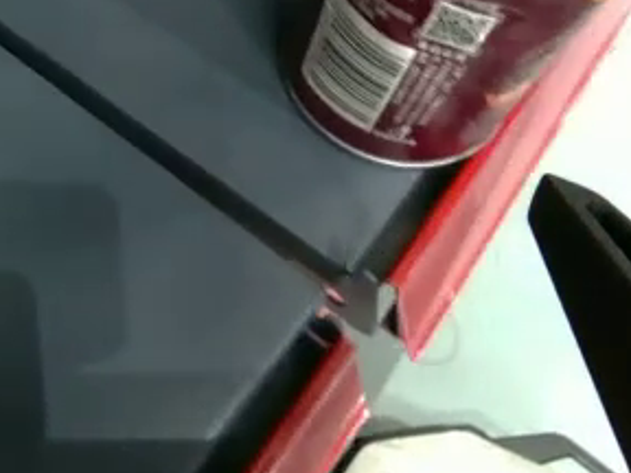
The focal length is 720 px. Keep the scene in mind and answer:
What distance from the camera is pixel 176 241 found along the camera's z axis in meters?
0.18

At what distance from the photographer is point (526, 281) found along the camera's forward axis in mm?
1291

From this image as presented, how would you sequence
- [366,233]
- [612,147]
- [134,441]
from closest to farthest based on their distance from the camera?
[134,441]
[366,233]
[612,147]

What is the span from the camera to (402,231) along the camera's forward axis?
200 millimetres

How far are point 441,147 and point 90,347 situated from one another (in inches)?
4.03

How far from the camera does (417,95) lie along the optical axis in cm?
17.3

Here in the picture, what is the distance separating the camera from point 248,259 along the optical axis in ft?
0.61

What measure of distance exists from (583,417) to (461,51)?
117.6 cm

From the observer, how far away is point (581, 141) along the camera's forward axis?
145.7cm

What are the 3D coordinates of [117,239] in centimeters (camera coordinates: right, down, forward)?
(-5.1, 0.1, 18.0)

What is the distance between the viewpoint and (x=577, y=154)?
4.724ft

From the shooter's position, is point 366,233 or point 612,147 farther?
point 612,147

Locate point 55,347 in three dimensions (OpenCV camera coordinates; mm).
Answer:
(-62, 27, 166)

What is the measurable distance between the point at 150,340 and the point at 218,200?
44 mm

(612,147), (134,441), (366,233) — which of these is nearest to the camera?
(134,441)

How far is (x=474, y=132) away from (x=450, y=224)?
0.091ft

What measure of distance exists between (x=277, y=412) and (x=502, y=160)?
103 mm

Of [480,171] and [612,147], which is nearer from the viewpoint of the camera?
[480,171]

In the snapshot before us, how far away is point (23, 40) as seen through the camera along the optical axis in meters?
0.20

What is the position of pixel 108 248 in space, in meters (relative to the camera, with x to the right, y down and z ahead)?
(-0.053, 0.003, 0.178)

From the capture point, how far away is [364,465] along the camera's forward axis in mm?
884

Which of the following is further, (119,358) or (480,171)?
(480,171)

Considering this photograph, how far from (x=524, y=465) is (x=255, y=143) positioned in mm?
846
